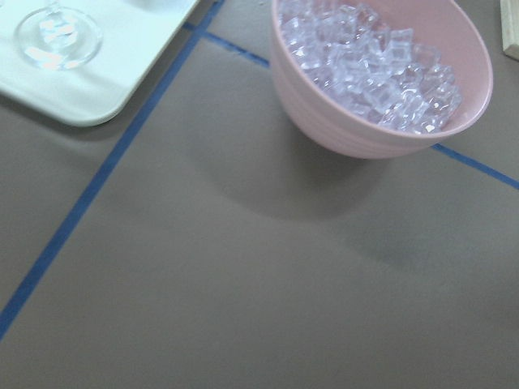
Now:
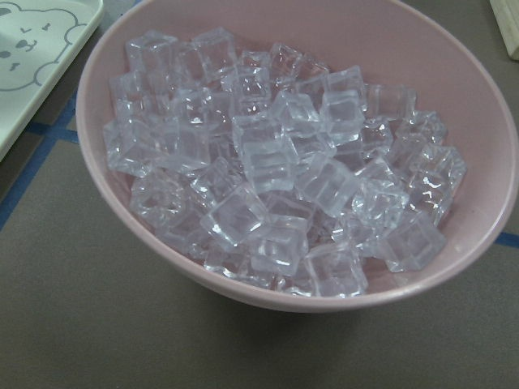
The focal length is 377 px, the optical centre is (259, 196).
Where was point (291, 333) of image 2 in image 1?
[340, 180]
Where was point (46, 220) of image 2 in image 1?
[197, 86]
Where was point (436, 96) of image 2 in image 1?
[453, 58]
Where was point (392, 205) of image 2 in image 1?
[418, 109]
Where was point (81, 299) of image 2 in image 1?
[220, 135]
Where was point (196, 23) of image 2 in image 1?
out of view
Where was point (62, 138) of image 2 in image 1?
[203, 37]
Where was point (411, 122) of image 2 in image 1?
[435, 70]
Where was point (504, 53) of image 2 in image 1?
[501, 48]
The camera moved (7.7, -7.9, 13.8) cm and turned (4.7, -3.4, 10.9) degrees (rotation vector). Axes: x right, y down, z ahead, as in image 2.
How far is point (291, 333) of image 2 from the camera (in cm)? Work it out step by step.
In image 1: (340, 180)
Lens distortion: small
With the camera's turn undone = (340, 180) rotated by (-4.7, 3.4, -10.9) degrees = (362, 193)
Disparity in y = 193 − 333 = -140 px
Pixels from centre = 193 − 196 = -3 px
Depth = (focal length × move down − pixels from centre × move ahead) ÷ disparity = (377 × (-7.9) − (-3) × 13.8) ÷ (-140) = (-2978.3 − (-41.4)) ÷ (-140) = -2936.9 ÷ (-140) = 21.0 cm
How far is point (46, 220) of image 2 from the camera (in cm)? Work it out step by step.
In image 1: (197, 86)
Lens distortion: small
With the camera's turn undone = (197, 86) rotated by (-4.7, 3.4, -10.9) degrees = (204, 131)
Disparity in x = 204 − 46 = 158 px
Pixels from centre = 204 − 259 = -55 px
Depth = (focal length × move right − pixels from centre × move ahead) ÷ disparity = (377 × 7.7 − (-55) × 13.8) ÷ 158 = (2902.9 − (-759)) ÷ 158 = 3661.9 ÷ 158 = 23.2 cm
